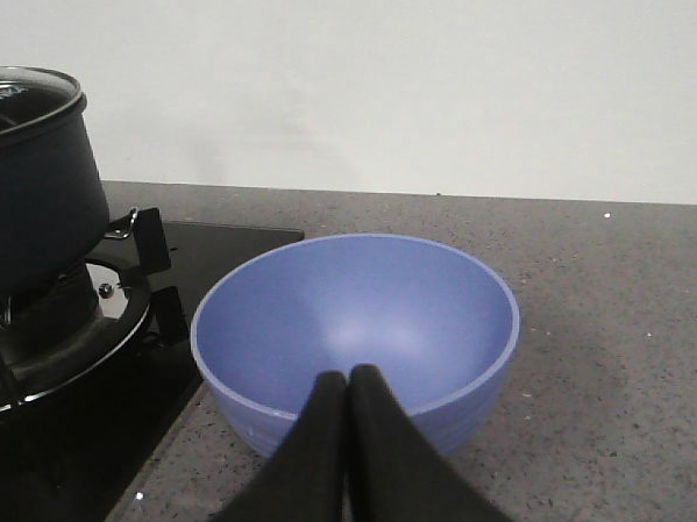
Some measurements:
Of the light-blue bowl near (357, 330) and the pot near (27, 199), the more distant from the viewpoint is the light-blue bowl.
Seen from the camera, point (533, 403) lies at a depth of 0.303 m.
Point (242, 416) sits 0.219 m from the camera.
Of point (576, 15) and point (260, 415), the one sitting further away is point (576, 15).
